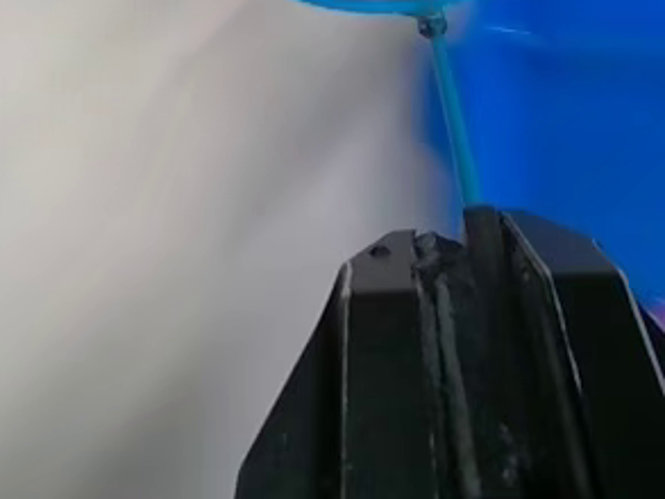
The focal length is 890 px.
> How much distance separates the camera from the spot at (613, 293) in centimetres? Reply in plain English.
Roughly 7.2 cm from the viewpoint.
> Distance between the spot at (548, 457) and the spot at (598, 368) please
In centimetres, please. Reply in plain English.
~0.7 cm
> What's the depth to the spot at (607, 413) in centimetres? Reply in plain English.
That's 6.2 cm.
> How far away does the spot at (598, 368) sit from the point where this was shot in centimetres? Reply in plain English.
Close to 6.5 cm.
